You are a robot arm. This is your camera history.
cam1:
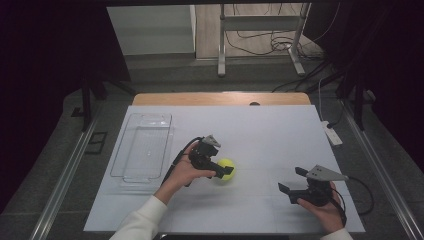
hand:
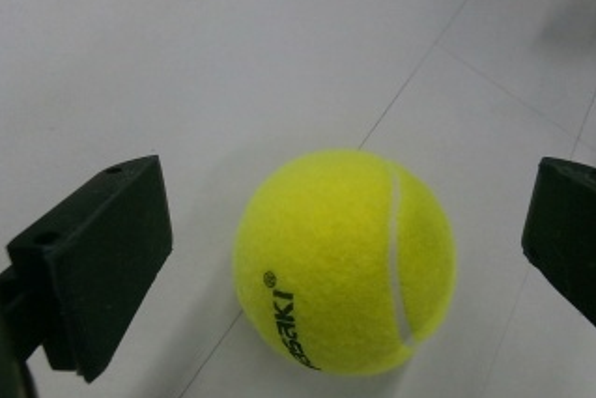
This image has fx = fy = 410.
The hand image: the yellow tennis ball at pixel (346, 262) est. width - 6.0 cm.
